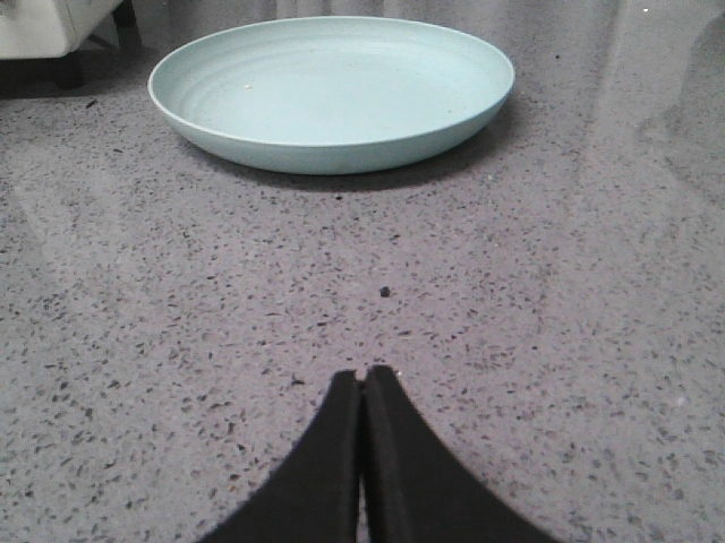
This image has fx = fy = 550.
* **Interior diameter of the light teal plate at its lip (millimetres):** 191 mm
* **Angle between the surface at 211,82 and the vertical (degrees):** 62 degrees
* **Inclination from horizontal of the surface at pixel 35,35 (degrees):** 88 degrees
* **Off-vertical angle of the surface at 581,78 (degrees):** 90 degrees
